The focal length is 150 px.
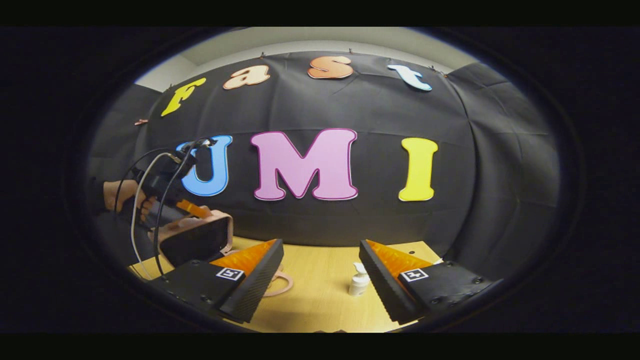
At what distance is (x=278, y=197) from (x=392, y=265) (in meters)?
0.484

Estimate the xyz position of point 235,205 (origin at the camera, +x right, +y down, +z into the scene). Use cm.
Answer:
(-34.9, 6.4, 54.5)

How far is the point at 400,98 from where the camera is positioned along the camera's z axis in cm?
38.6

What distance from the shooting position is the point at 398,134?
0.439 m

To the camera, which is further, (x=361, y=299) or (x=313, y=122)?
(x=313, y=122)

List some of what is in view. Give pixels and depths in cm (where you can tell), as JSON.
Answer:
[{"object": "white pump bottle", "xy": [357, 284], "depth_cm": 29.9}, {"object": "table", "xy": [314, 304]}, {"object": "lifted lid", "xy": [197, 240]}]

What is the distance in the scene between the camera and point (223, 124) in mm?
415

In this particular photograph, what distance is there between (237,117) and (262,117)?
10.4 centimetres

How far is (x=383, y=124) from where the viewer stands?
429 mm

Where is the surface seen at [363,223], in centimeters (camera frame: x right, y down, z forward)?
(16.5, 13.5, 55.1)

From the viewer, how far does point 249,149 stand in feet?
1.515

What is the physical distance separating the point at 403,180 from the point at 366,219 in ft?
0.704

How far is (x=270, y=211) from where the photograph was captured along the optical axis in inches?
21.59

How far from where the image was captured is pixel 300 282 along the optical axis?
16.29 inches

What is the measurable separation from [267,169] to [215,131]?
293mm

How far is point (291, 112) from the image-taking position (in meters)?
0.420

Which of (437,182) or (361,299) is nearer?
(361,299)
